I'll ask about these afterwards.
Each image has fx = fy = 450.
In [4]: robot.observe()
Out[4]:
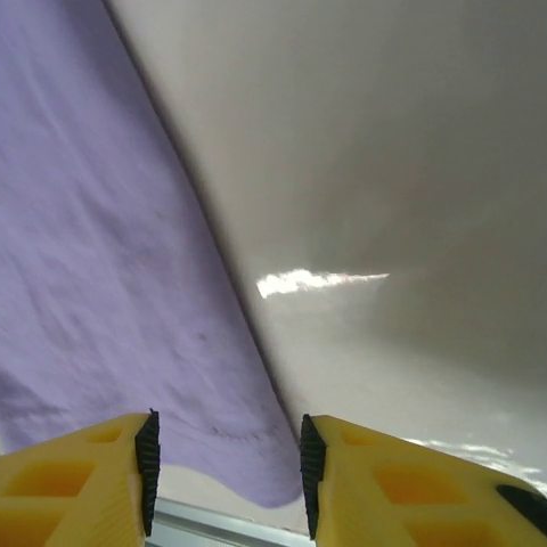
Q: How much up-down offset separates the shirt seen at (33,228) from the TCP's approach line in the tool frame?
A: 17 millimeters up in the tool frame.
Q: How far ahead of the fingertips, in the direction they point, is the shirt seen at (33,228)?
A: The shirt seen at (33,228): 74 millimeters.
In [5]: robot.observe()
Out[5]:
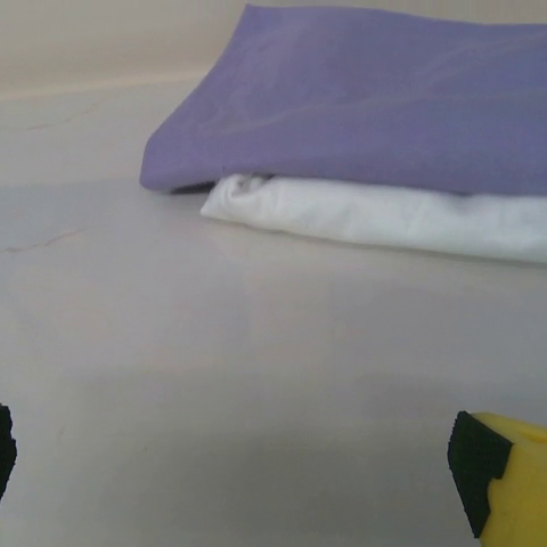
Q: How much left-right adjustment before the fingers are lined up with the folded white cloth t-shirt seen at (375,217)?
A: 70 millimeters right, more or less.
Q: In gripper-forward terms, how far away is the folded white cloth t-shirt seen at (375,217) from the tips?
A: 138 millimeters or so.
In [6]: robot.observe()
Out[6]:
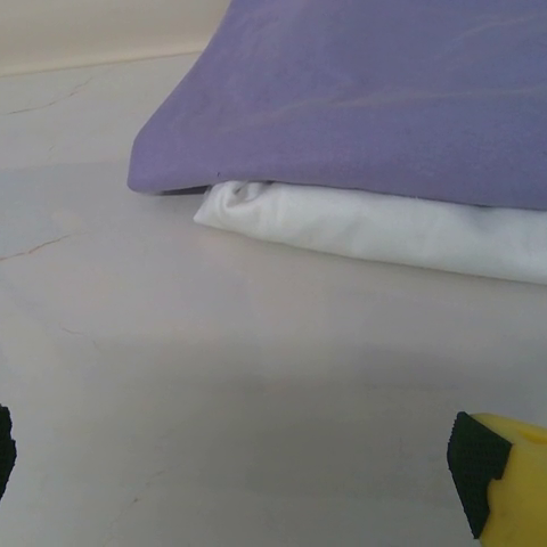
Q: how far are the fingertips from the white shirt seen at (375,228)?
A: 135 millimeters.
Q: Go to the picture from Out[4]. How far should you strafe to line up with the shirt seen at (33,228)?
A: 68 millimeters left.
